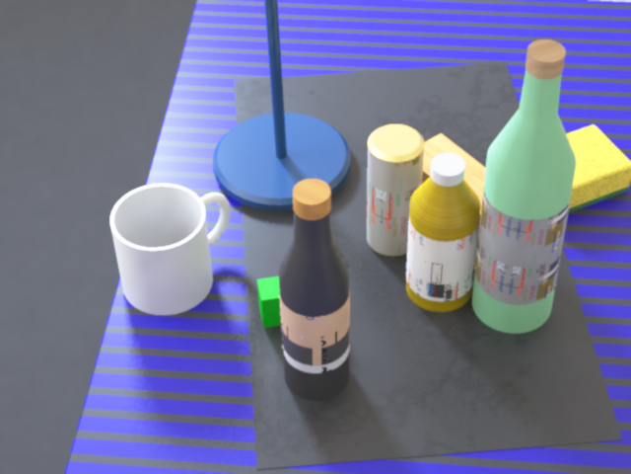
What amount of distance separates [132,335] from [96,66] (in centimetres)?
147.8

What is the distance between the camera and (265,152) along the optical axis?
52.93 inches

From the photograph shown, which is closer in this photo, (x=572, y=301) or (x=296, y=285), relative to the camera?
(x=296, y=285)

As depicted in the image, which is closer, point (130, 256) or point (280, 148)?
point (130, 256)

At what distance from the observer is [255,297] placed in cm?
122.3

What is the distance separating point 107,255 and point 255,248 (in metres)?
0.98

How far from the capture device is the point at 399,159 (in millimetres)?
1163

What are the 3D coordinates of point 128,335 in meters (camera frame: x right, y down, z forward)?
(-0.177, 0.093, 1.193)

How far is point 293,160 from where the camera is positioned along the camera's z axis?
1.33 metres

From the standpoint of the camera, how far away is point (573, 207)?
129.4 centimetres

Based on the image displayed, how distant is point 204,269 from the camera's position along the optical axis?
120.3 cm

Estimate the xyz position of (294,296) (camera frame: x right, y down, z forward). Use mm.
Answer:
(-18, 49, 1041)

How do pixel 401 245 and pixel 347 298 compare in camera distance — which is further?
pixel 401 245

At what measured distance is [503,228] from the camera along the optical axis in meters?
1.10

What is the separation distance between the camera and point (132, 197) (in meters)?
1.20

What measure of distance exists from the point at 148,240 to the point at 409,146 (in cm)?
28.1

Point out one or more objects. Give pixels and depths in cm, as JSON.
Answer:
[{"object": "bottle", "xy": [315, 299], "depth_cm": 103.6}]

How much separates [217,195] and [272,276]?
0.10 meters
